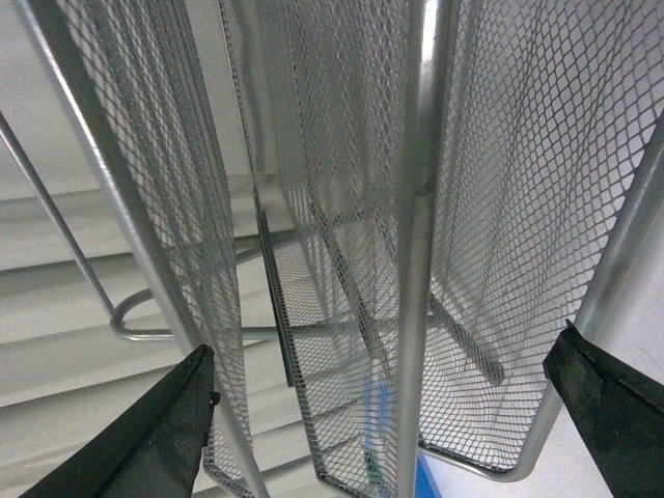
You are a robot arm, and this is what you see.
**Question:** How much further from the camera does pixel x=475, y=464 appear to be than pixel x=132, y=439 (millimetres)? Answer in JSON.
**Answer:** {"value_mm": 114}

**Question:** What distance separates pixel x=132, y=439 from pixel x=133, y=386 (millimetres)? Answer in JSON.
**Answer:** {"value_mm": 531}

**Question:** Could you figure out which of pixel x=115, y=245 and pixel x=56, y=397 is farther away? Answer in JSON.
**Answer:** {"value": "pixel x=56, y=397"}

